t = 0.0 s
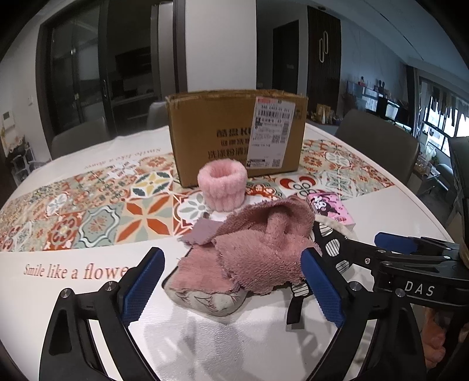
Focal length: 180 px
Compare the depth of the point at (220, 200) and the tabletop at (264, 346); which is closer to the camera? the tabletop at (264, 346)
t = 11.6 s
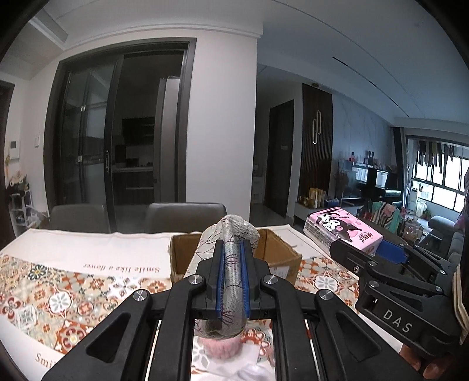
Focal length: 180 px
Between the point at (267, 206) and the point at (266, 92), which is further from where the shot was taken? the point at (267, 206)
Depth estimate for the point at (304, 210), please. 2429 millimeters
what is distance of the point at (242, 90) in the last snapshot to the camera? 1380 millimeters
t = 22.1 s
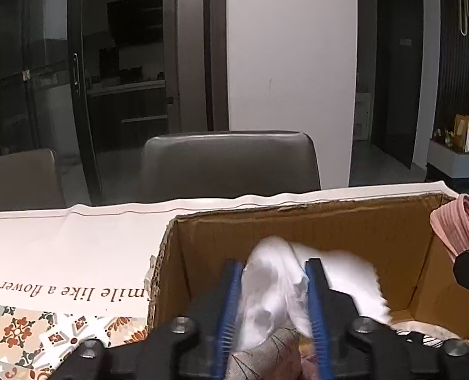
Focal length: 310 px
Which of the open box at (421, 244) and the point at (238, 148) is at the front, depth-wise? the open box at (421, 244)
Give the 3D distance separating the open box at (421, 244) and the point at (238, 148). 420 millimeters
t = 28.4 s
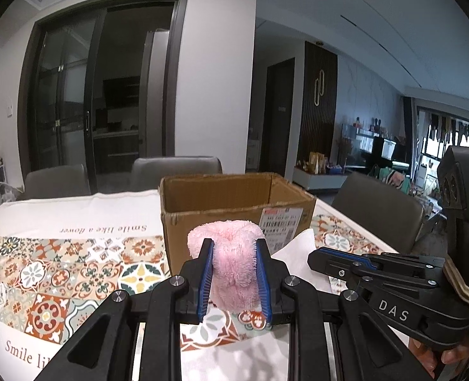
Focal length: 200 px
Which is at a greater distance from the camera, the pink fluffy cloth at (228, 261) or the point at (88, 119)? the point at (88, 119)
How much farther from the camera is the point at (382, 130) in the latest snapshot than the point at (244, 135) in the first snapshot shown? 2670 millimeters
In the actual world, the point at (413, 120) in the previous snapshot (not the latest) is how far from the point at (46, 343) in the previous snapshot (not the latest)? 2961 millimeters
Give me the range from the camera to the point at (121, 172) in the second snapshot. 2900 millimeters
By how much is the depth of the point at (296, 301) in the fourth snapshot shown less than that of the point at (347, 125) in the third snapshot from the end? 2554 millimeters
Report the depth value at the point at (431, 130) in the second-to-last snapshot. 2132 millimeters
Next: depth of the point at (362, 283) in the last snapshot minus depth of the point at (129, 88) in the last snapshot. -2611 millimeters
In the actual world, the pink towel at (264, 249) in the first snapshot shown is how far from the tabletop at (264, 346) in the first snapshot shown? 92 millimeters
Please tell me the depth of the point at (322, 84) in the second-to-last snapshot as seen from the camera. 1264 millimeters
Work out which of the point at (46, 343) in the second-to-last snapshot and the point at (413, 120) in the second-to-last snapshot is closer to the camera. the point at (46, 343) in the second-to-last snapshot
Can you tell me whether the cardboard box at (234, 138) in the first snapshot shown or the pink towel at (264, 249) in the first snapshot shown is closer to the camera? the pink towel
